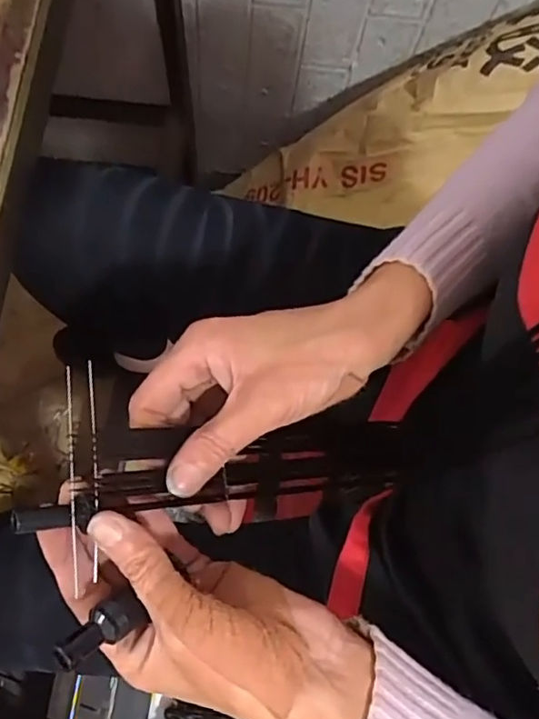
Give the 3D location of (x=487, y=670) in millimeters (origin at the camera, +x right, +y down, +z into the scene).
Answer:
(136, 199, 377)

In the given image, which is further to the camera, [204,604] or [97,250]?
[97,250]

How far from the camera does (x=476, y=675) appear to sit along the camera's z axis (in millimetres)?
375

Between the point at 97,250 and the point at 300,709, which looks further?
the point at 97,250

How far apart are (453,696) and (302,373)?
166 mm

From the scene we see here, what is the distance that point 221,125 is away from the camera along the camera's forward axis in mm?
1038

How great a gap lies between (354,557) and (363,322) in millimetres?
197

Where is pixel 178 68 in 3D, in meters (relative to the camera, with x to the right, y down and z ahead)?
(-0.144, -0.427, 0.923)

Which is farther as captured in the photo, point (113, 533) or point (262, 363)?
point (262, 363)

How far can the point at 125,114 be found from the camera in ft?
3.25

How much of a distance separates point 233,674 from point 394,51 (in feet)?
2.90

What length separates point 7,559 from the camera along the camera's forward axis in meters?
0.38

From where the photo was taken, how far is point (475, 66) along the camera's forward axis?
0.78 meters

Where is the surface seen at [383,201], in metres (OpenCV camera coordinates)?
(0.148, -0.211, 0.879)

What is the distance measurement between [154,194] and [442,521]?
0.30 meters

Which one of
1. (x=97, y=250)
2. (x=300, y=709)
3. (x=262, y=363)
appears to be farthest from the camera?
(x=97, y=250)

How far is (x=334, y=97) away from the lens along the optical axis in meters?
0.98

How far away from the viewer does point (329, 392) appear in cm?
27.5

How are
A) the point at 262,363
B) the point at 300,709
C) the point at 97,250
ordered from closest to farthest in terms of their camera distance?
the point at 300,709
the point at 262,363
the point at 97,250

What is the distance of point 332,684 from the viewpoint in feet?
0.75

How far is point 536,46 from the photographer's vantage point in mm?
751

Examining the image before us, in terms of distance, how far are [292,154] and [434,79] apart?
192 mm

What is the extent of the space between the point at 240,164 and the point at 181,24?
0.963 feet
